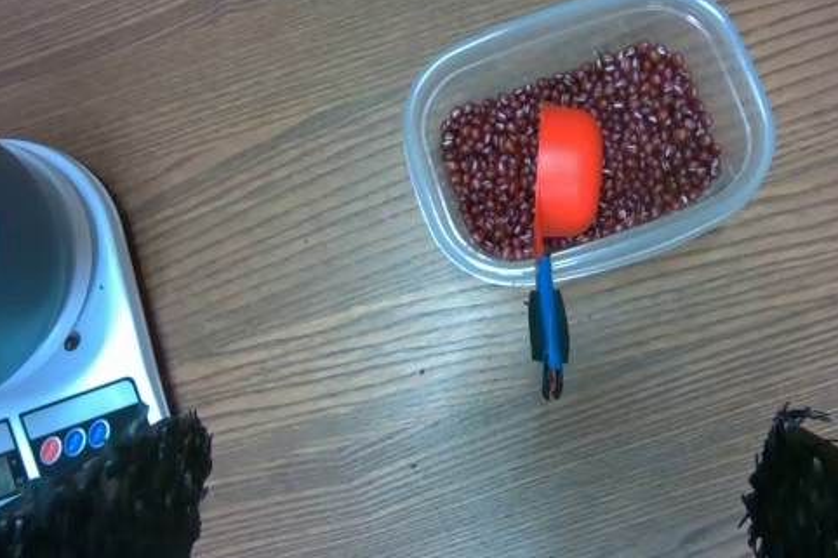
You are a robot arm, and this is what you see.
[INFO] approx. length of the orange scoop: 6 centimetres
[INFO] straight-line distance the scale seen at (32, 430) to the bowl seen at (538, 46): 34 centimetres
[INFO] estimated width of the orange scoop: 3 centimetres
[INFO] lens-to-bowl seen at (538, 46) distance: 27 centimetres
[INFO] depth at the orange scoop: 25 centimetres
